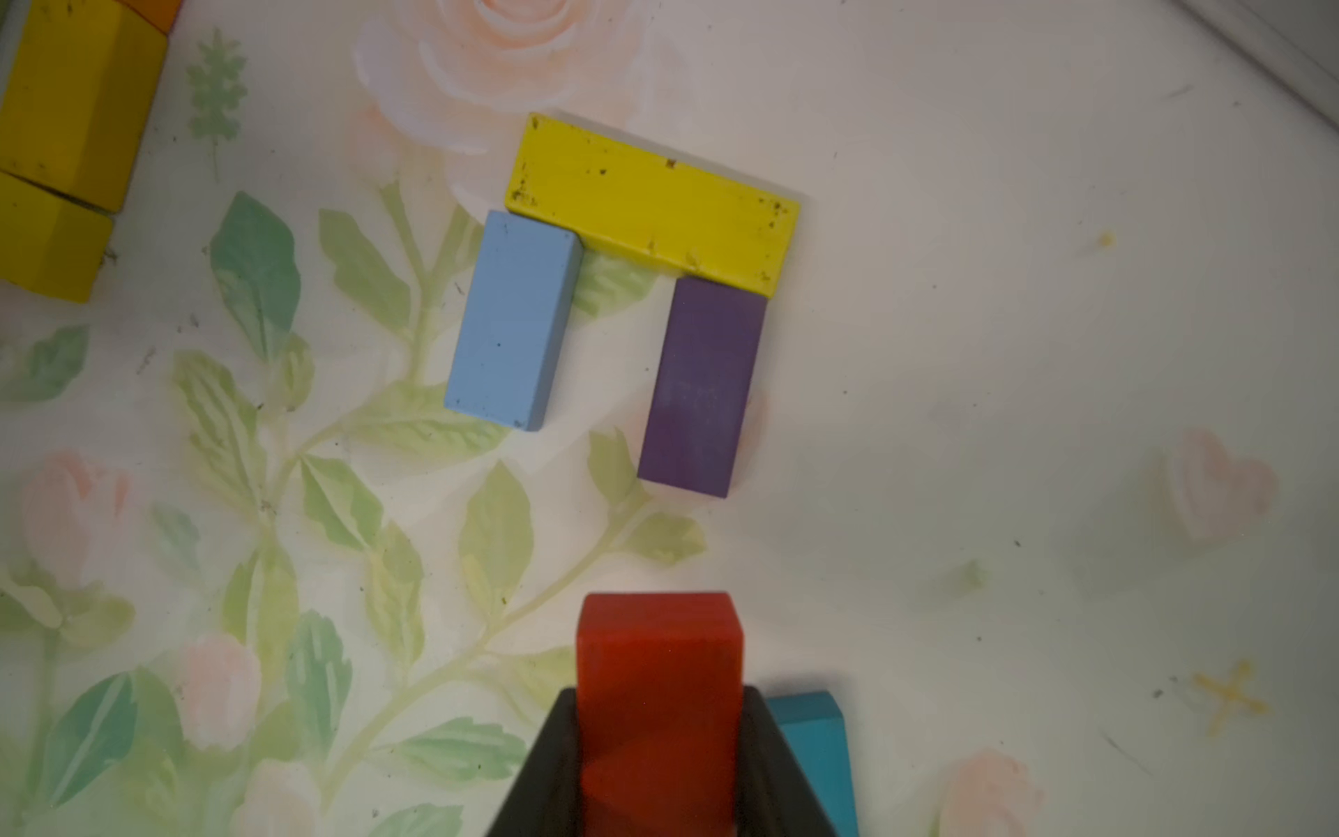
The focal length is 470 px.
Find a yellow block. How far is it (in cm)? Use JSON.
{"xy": [653, 210], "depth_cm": 15.1}
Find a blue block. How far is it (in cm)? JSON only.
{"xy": [518, 303], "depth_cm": 15.3}
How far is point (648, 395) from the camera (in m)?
0.167
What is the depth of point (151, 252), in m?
0.170
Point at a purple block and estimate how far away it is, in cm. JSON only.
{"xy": [713, 333], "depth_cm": 15.1}
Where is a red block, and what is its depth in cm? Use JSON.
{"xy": [657, 643], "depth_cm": 8.8}
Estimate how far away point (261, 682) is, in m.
0.172
